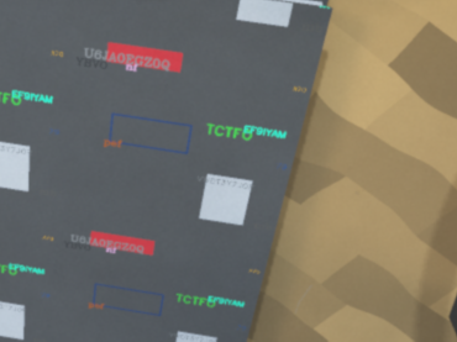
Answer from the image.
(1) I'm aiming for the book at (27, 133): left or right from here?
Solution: left
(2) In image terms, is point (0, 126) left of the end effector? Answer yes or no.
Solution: Yes.
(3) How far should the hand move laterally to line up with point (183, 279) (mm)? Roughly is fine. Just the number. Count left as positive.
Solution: -13
